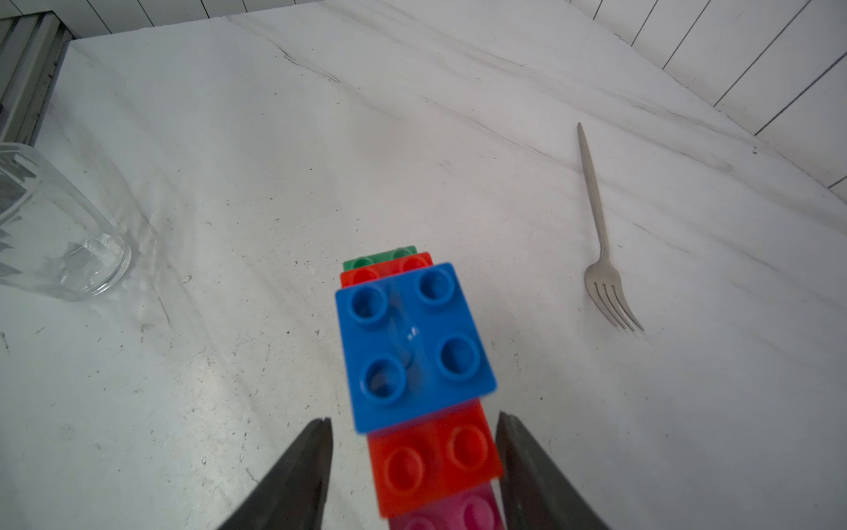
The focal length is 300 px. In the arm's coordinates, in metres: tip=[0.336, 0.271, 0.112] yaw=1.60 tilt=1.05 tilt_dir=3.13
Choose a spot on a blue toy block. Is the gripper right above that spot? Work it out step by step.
Blue toy block: at (389, 357)
Spot straight below the gripper: (414, 434)
Error right in the image ≈ -0.009 m
Error up in the image ≈ 0.012 m
Image right, in the arm's axes = (cos(yaw), sin(yaw)) = (cos(1.60), sin(1.60)) = (-0.029, 1.000)
Image up, in the arm's axes = (-sin(yaw), cos(yaw)) = (-1.000, -0.029)
Move = error right · image right + error up · image up = -0.009 · (-0.029, 1.000) + 0.012 · (-1.000, -0.029) = (-0.012, -0.009) m
Target = tip + move = (0.336, 0.271) + (-0.012, -0.009) = (0.324, 0.262) m
Distance to move = √((-0.012)² + (-0.009)²) = 0.015 m
Lined up (within 0.02 m)? 0.015 < 0.02, so yes
